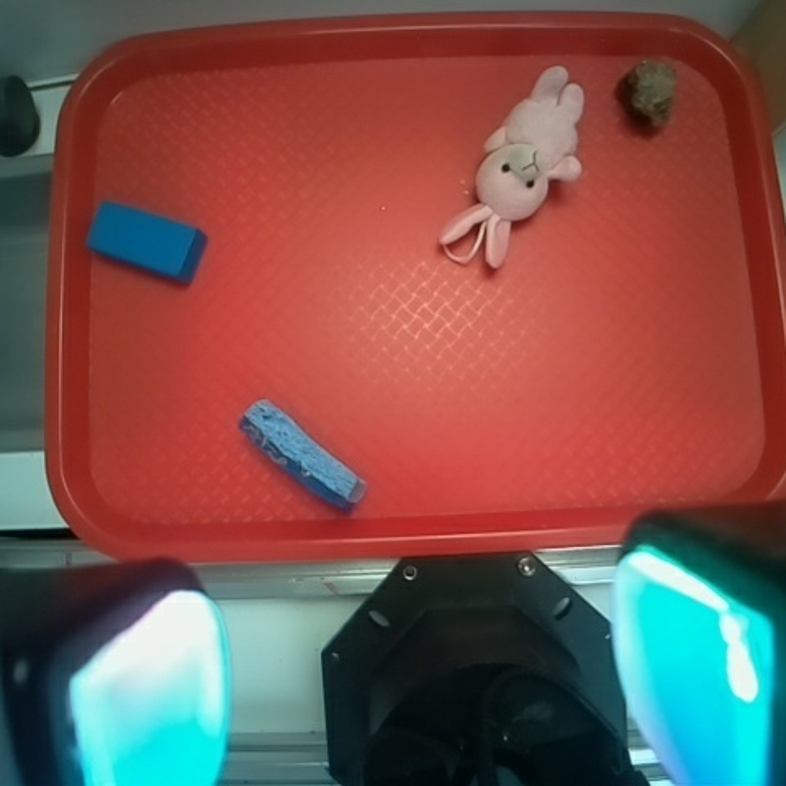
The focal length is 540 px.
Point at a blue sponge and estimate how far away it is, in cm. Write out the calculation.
Location: (302, 454)
Edge pixels: (248, 409), (355, 503)
Apparent span = √((355 - 248)² + (503 - 409)²) = 142 px
Physical span ≈ 7.0 cm
Distance = focal length · physical span / apparent span = 540 · 7.0 / 142 = 26.6 cm
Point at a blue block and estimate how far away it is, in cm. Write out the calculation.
Location: (146, 239)
Edge pixels: (92, 223), (200, 259)
Apparent span = √((200 - 92)² + (259 - 223)²) = 114 px
Physical span ≈ 6.2 cm
Distance = focal length · physical span / apparent span = 540 · 6.2 / 114 = 29.4 cm
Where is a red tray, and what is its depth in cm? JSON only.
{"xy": [420, 533], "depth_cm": 27.6}
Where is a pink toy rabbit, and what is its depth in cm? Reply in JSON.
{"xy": [519, 167], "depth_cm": 26.6}
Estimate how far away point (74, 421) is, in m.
0.281
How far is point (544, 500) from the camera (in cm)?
28.9
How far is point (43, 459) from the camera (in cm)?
28.8
